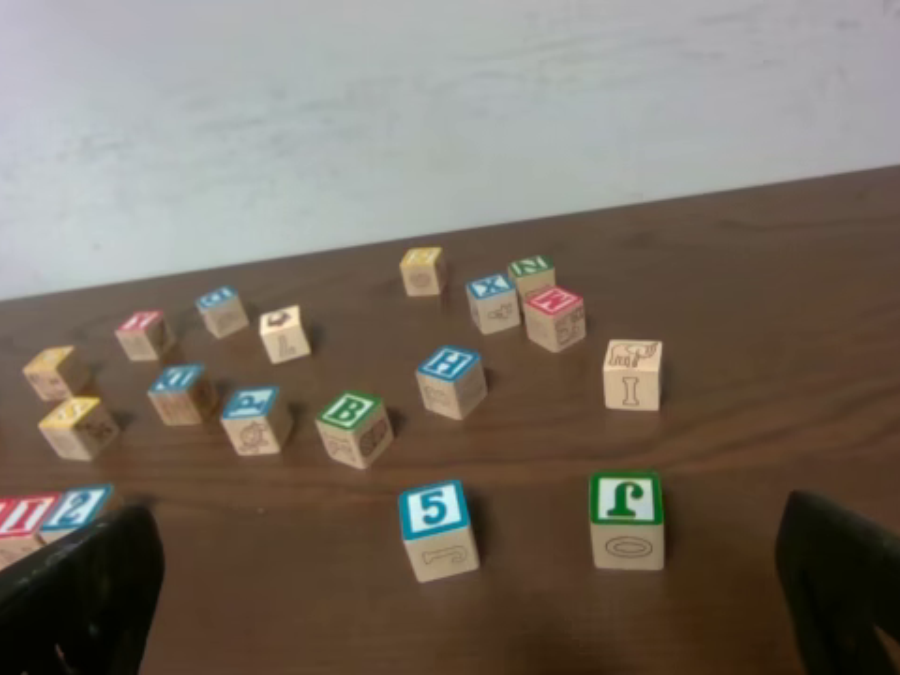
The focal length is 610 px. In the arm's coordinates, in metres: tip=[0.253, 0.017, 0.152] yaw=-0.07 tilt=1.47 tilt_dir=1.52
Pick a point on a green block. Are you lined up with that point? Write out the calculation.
Green block: at (627, 520)
Spot straight below the gripper: below the image
Offset right in the image ≈ 0.046 m
Offset up in the image ≈ 0.116 m
Image right, in the arm's axes = (cos(yaw), sin(yaw)) = (cos(-0.07), sin(-0.07)) = (0.998, -0.070)
Image up, in the arm's axes = (-sin(yaw), cos(yaw)) = (0.070, 0.998)
Move = offset right * image right + offset up * image up = 0.046 * (0.998, -0.070) + 0.116 * (0.070, 0.998) = (0.054, 0.113) m
Target = tip + move = (0.253, 0.017) + (0.054, 0.113) = (0.307, 0.130) m
Length of the move = sqrt(0.054^2 + 0.113^2) = 0.125 m
Lined up (within 0.02 m)? 0.125 >= 0.02, so no
